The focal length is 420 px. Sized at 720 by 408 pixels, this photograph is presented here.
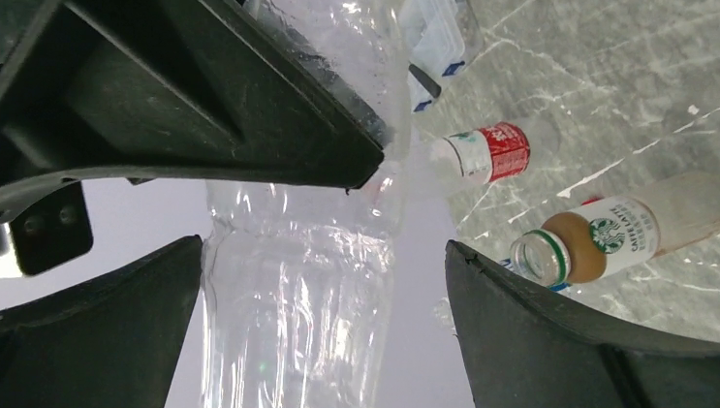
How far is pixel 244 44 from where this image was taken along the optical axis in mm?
100

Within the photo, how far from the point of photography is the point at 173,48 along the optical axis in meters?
0.102

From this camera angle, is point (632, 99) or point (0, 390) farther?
point (632, 99)

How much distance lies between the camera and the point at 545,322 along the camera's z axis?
8.4 cm

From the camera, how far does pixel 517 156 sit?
0.448 metres

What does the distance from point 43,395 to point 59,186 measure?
0.068 metres

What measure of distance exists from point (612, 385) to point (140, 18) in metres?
0.123

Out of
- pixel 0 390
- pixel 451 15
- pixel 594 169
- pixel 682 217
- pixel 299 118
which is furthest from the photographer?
pixel 451 15

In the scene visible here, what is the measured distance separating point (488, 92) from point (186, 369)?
1.838 feet

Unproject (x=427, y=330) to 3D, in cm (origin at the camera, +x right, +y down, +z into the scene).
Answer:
(11.2, 21.1, 70.2)

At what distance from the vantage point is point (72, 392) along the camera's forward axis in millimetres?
75

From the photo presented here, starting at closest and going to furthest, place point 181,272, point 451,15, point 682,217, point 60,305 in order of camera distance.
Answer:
point 60,305, point 181,272, point 682,217, point 451,15

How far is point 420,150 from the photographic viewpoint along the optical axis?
44.7 centimetres

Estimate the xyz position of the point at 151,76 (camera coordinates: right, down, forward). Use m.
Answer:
(-0.054, -0.033, 0.105)

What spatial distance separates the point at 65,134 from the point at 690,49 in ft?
1.318

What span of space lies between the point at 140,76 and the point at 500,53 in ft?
1.631

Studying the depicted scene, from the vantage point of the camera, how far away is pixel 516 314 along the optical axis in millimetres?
95

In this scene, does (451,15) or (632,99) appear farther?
(451,15)

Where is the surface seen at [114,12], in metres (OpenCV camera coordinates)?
(-0.059, -0.046, 0.097)

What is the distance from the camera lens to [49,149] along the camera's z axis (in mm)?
105

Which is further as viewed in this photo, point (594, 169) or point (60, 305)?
point (594, 169)

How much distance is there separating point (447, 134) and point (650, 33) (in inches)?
14.31

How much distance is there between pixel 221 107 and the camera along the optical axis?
106 mm
